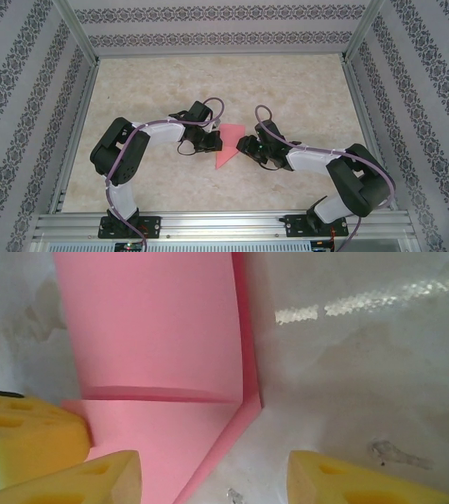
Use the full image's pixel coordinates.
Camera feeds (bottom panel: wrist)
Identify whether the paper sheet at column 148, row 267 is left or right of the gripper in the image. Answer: left
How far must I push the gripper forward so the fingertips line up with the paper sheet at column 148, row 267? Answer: 0.057 metres
